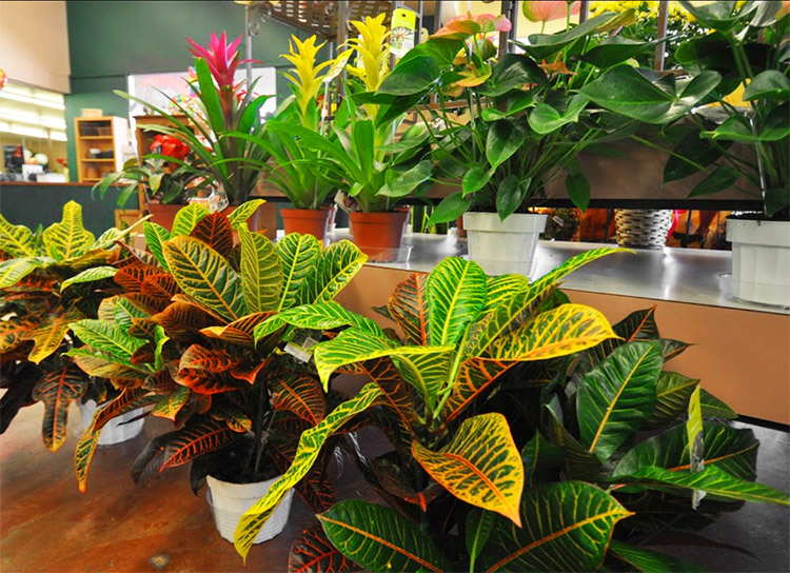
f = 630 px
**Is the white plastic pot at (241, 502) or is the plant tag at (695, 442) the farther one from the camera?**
The white plastic pot

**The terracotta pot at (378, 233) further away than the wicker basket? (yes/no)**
No

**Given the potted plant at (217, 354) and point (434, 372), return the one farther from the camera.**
The potted plant at (217, 354)

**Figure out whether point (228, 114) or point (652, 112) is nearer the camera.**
Point (652, 112)

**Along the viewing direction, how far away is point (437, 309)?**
91 centimetres

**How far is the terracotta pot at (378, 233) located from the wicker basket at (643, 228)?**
109 centimetres

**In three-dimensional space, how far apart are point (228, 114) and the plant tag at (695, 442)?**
152 centimetres

